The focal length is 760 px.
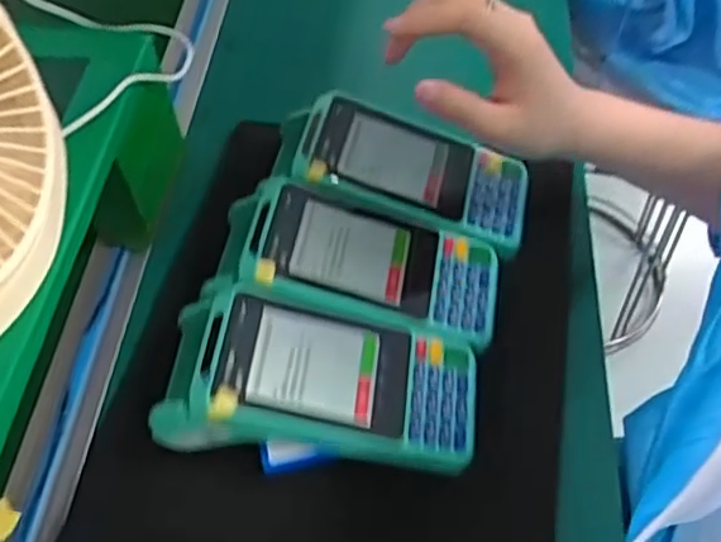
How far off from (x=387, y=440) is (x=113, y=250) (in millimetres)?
249

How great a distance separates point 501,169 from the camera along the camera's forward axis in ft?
1.641

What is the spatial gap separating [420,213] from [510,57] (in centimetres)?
11.7

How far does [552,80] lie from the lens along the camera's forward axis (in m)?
0.412

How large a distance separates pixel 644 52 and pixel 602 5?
7.2 cm

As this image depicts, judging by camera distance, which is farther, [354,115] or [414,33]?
[354,115]

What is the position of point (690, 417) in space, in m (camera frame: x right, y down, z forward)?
(0.153, 0.068, 0.352)

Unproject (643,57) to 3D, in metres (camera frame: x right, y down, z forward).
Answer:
(0.291, -0.219, 0.781)

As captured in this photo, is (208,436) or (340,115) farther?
(340,115)

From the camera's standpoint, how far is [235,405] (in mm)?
380

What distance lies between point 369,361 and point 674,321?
2.908ft

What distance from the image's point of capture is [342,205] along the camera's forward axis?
46.2 cm

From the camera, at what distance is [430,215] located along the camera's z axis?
47.2 cm

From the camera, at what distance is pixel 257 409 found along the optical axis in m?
0.382

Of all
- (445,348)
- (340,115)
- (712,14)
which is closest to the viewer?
(445,348)

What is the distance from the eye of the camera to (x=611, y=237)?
135.9 centimetres

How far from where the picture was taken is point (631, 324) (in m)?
1.217

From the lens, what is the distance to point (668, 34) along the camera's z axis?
2.392ft

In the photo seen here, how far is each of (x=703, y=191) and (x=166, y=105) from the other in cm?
35.3

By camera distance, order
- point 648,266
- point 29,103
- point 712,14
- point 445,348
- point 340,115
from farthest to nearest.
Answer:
point 648,266, point 712,14, point 340,115, point 445,348, point 29,103

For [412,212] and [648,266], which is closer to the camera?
[412,212]

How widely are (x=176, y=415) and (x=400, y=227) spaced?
17.3 centimetres

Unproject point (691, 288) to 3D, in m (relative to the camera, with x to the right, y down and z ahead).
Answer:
(0.515, 0.027, 1.182)
